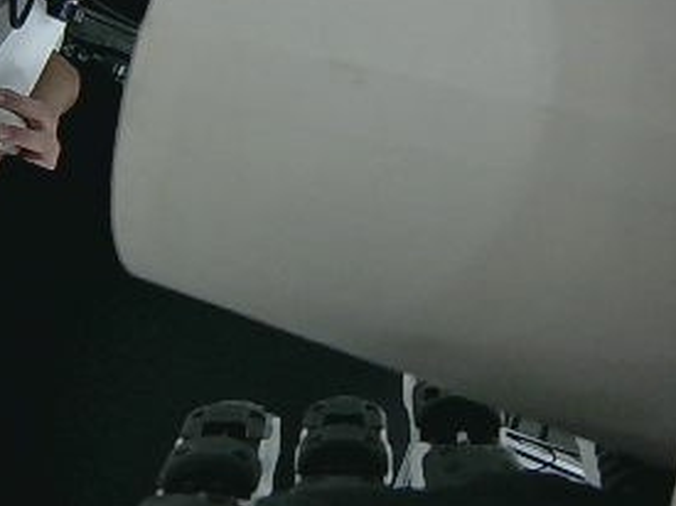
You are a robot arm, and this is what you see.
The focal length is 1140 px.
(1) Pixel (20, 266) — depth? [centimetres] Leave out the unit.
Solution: 73.3
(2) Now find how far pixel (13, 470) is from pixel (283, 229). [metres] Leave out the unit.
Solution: 0.632
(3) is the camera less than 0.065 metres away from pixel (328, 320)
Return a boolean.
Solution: false
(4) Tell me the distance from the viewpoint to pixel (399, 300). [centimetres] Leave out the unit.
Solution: 11.5
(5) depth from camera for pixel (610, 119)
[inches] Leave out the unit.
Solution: 4.0
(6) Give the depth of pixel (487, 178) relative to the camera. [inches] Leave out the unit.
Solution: 4.2
